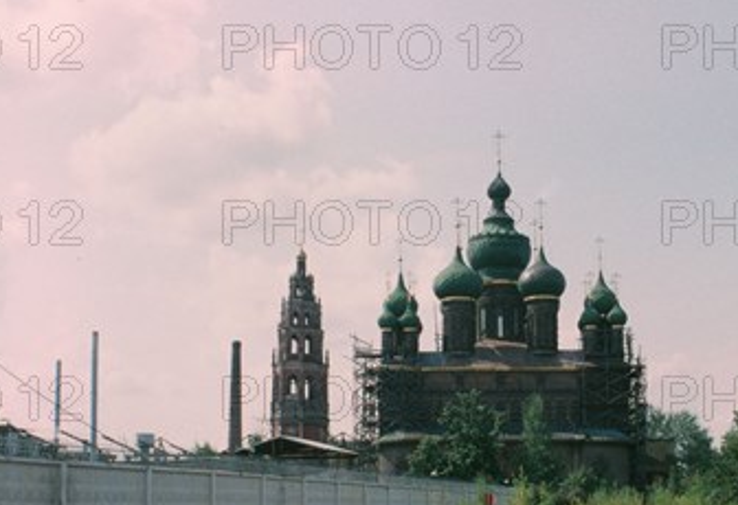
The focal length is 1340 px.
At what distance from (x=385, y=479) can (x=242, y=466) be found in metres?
11.1

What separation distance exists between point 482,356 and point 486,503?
99.1ft

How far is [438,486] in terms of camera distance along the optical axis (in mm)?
39439

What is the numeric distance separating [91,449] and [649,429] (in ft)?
135

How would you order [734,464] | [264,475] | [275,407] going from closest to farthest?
[264,475] < [734,464] < [275,407]

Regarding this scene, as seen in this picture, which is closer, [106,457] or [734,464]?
[106,457]

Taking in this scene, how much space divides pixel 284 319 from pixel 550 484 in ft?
34.8

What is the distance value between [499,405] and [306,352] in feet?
27.8

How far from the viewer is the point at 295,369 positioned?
4790cm

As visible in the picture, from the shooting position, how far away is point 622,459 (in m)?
52.2

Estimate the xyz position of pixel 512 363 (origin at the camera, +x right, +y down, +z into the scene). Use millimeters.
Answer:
(5576, 4299, 51737)

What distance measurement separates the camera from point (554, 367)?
51495 mm

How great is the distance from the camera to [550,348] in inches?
2057

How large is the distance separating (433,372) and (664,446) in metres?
12.3

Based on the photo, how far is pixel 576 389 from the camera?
52.2 metres

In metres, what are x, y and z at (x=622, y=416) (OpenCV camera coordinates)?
(10.01, 6.46, 52.45)

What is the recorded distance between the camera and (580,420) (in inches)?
2045

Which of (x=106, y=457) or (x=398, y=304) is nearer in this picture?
(x=106, y=457)

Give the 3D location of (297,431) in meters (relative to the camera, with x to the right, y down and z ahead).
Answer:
(-2.66, 6.69, 50.20)

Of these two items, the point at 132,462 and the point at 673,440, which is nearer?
the point at 132,462

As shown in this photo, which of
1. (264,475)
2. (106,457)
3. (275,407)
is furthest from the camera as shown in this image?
(275,407)

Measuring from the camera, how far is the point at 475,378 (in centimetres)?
5142

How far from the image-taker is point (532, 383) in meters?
52.0
